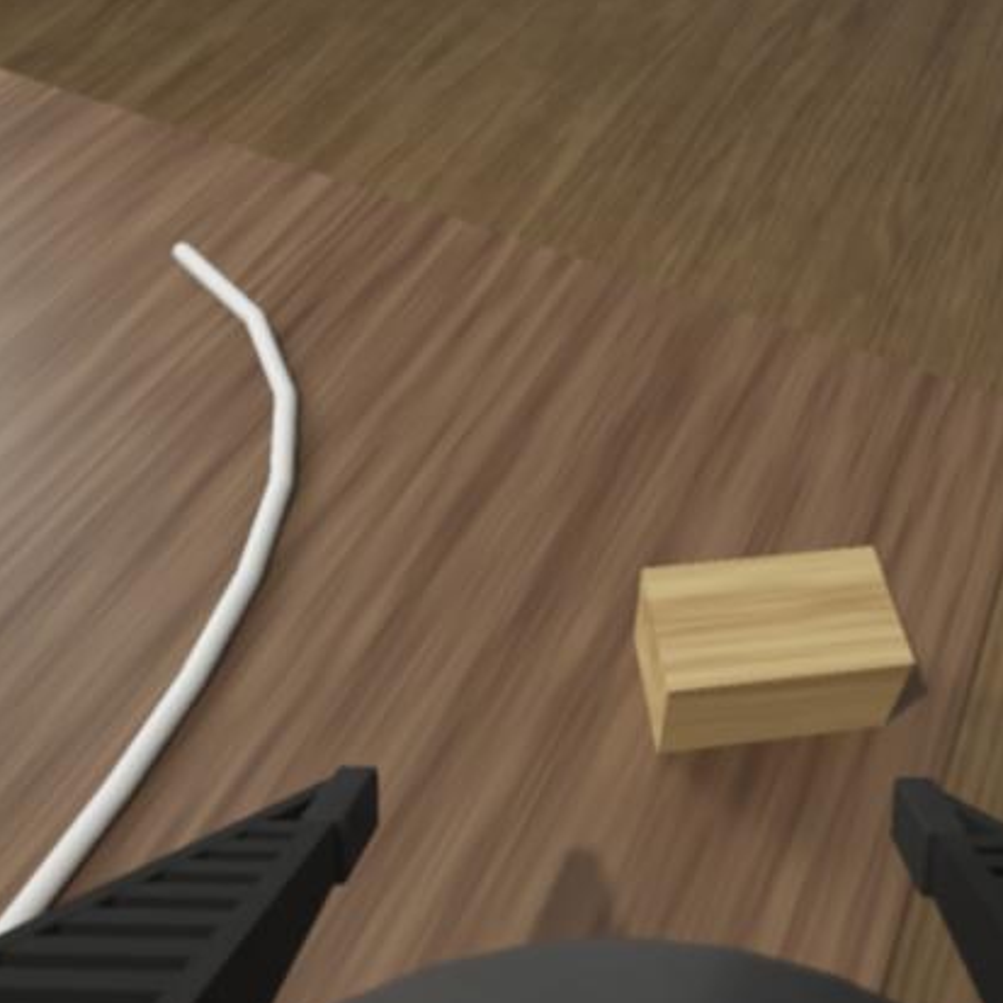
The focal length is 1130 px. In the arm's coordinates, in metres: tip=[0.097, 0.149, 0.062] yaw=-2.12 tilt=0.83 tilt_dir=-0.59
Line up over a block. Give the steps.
Block: at (768, 647)
Spot straight below the gripper: (607, 995)
Gap right in the picture ≈ 0.031 m
Gap up in the picture ≈ 0.067 m
Picture right, in the arm's axes = (cos(yaw), sin(yaw)) = (cos(-2.12), sin(-2.12)) = (-0.522, -0.853)
Picture up, in the arm's axes = (-sin(yaw), cos(yaw)) = (0.853, -0.522)
Move = gap right * picture right + gap up * picture up = 0.031 * (-0.522, -0.853) + 0.067 * (0.853, -0.522) = (0.041, -0.061) m
Target = tip + move = (0.097, 0.149) + (0.041, -0.061) = (0.138, 0.088) m
Length of the move = sqrt(0.041^2 + (-0.061)^2) = 0.073 m
Lined up before the move (within 0.02 m)? 0.073 >= 0.02, so no
